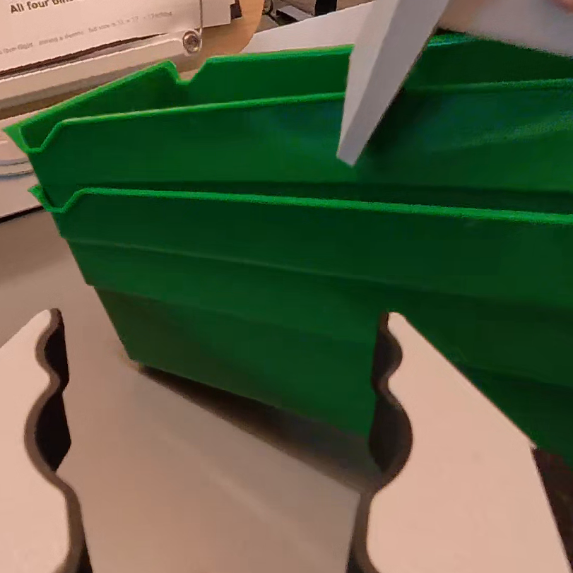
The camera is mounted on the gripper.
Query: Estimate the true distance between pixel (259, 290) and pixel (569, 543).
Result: Estimated: 5.9 inches.
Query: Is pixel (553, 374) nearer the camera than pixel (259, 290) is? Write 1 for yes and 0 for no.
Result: 1
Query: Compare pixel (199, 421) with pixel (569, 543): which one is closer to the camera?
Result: Looks like pixel (569, 543).
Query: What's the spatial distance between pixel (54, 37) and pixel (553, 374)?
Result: I get 12.2 inches.
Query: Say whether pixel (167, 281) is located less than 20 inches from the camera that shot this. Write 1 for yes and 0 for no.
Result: 1
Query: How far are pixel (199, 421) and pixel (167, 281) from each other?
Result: Approximately 3.4 inches.
